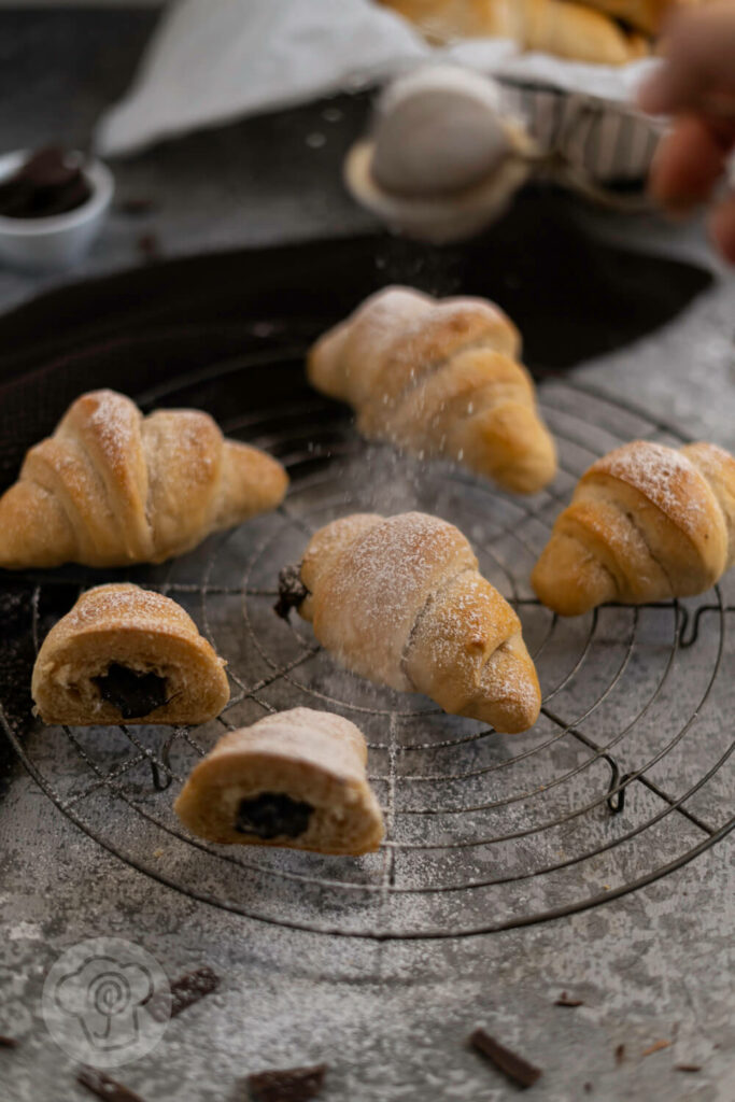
How far back from the lens is the chocolate filling inside roll near <272, 816>, in mm?

around 493 mm

Distance of the baked croissant roll near <418, 616> from the lens, in mm?

around 540 mm

For this image, determine the depth of pixel <676, 831>. Use mm.

around 537 mm

Any idea how far the baked croissant roll near <418, 616> is from the chocolate filling inside roll near <272, 816>, in mm?

around 92 mm

